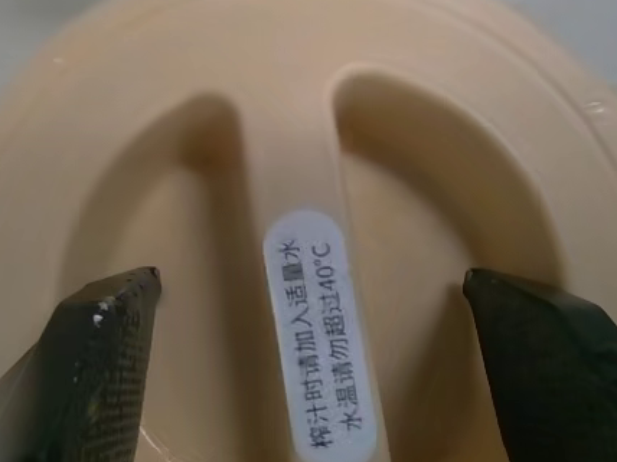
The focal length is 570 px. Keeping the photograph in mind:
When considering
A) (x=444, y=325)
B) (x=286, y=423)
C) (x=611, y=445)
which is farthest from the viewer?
(x=444, y=325)

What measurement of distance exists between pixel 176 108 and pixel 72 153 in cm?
2.0

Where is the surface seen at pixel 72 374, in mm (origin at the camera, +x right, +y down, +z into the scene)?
(-26, 16, 61)

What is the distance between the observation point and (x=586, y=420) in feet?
0.230

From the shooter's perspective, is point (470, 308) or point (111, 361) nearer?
point (111, 361)

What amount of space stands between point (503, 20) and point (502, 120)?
22 millimetres

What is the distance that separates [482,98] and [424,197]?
2.1 centimetres

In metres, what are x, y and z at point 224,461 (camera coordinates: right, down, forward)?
(-0.015, 0.040, 0.097)

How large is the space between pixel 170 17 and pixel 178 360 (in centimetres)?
6.3

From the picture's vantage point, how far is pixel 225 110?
0.325 feet

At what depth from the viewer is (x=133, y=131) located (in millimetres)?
97

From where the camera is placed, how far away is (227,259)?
10.5 cm

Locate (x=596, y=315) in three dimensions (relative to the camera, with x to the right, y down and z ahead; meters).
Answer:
(0.039, 0.012, 0.080)

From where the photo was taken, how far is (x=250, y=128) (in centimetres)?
9.6

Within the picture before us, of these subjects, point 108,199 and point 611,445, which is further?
point 108,199

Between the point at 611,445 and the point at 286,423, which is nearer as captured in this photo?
the point at 611,445

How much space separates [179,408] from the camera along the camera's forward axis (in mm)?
99

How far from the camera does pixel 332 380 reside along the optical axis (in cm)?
8.1

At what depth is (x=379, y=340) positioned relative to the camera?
4.08 inches

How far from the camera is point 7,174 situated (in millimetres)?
91

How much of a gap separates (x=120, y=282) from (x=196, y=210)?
23mm

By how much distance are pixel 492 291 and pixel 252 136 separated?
0.049 meters

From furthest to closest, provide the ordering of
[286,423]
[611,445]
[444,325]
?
[444,325] > [286,423] > [611,445]
